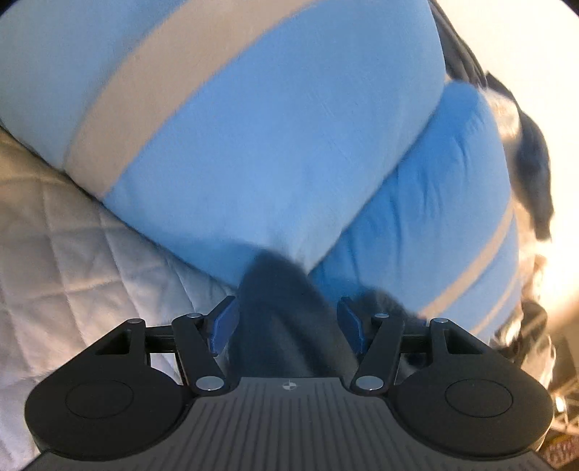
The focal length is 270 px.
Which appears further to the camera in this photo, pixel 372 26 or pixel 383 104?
pixel 383 104

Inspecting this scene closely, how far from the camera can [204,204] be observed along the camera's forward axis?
16.7 centimetres

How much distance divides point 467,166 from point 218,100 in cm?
25.8

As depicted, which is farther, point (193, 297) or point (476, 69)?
point (476, 69)

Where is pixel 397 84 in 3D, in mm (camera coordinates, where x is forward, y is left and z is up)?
(177, -87, 130)

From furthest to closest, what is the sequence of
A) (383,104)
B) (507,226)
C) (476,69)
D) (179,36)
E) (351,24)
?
(507,226) > (476,69) > (383,104) > (351,24) > (179,36)

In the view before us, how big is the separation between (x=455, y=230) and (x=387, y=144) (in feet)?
0.493

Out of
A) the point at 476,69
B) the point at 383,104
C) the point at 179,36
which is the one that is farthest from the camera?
the point at 476,69

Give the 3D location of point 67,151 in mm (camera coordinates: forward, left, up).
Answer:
(125, 148, 62)

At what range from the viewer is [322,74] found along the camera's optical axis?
5.73 inches

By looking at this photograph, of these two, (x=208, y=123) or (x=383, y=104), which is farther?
(x=383, y=104)

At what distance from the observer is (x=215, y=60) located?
117mm

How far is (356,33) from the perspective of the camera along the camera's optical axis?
0.134 m

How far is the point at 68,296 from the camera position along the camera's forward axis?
0.346 ft

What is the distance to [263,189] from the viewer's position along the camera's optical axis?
174 mm

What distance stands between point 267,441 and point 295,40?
0.585ft

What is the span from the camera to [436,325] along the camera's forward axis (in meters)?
0.090

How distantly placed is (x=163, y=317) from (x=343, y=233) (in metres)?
0.179

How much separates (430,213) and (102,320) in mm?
295

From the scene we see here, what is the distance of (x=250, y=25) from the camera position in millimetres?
111

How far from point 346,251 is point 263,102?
16.4 cm

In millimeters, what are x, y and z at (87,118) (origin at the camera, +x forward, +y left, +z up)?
(114, 122, 76)

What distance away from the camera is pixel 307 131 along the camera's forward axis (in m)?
0.165
